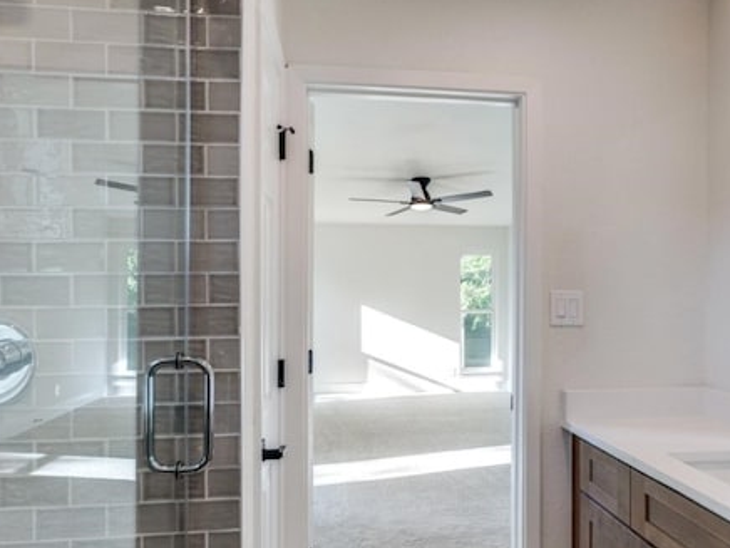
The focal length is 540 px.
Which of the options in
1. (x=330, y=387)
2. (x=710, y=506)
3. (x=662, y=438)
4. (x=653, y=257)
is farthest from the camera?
(x=330, y=387)

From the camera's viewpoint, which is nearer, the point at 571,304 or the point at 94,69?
the point at 94,69

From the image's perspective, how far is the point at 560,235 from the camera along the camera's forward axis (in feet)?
6.57

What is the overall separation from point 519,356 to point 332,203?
4616 mm

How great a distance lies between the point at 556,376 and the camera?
1.98 metres

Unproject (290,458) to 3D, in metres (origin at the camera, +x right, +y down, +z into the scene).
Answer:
(-0.26, 0.65, 1.90)

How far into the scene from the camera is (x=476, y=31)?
201cm

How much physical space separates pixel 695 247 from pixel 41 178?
85.1 inches

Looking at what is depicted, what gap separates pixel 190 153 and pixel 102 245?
0.31 meters

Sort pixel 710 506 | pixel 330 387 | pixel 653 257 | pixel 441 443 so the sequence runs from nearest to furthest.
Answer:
pixel 710 506 → pixel 653 257 → pixel 441 443 → pixel 330 387

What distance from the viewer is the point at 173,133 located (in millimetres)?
1301

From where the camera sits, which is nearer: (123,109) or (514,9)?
(123,109)

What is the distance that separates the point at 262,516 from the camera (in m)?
1.48

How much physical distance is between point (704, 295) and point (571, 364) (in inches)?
23.1

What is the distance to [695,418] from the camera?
196 centimetres

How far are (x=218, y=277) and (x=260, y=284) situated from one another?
14 cm

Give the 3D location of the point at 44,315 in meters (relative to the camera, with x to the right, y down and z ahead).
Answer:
(-0.76, 0.10, 1.31)

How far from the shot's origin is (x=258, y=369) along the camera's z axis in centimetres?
138

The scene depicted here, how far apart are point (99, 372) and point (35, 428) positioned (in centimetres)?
21

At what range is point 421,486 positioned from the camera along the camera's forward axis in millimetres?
3736

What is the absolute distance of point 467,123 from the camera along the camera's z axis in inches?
137

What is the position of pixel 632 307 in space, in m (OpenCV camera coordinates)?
(1.00, 0.13, 2.02)
